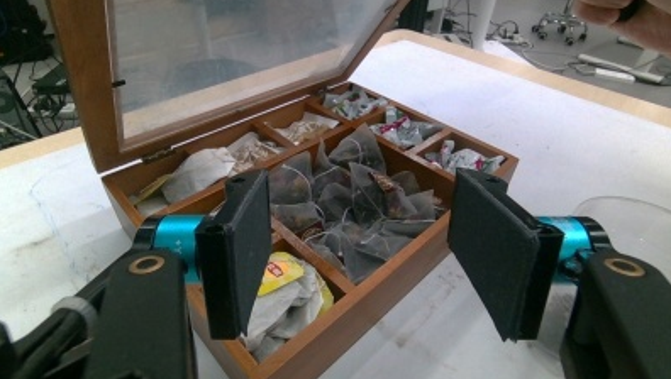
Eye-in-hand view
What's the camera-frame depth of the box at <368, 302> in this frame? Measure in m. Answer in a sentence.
In this image, the depth of the box at <368, 302> is roughly 0.204 meters.
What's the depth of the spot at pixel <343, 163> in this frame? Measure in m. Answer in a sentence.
In this image, the depth of the spot at pixel <343, 163> is roughly 0.292 meters.
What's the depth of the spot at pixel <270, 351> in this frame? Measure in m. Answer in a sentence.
In this image, the depth of the spot at pixel <270, 351> is roughly 0.184 meters.
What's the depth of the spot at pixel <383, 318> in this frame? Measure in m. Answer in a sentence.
In this image, the depth of the spot at pixel <383, 318> is roughly 0.241 meters.
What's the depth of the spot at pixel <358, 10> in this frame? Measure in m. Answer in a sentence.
In this image, the depth of the spot at pixel <358, 10> is roughly 0.330 meters.
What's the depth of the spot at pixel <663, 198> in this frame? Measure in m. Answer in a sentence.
In this image, the depth of the spot at pixel <663, 198> is roughly 0.355 meters.
